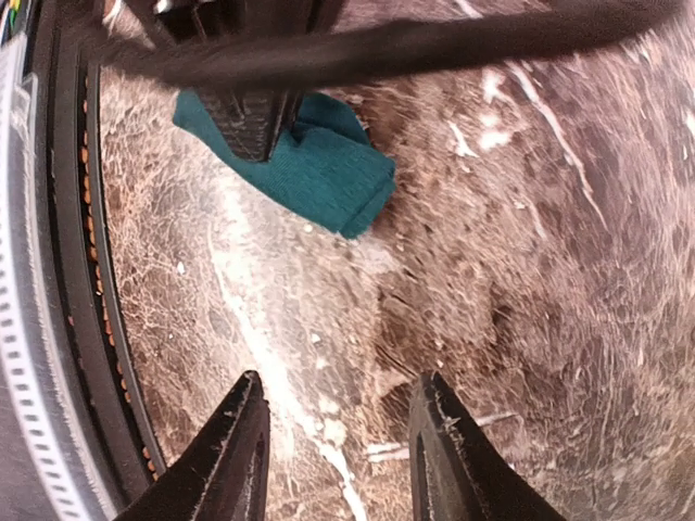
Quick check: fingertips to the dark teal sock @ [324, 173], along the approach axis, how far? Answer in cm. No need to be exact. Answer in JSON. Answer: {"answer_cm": 7}
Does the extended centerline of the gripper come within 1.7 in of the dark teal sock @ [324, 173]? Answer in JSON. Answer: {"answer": true}
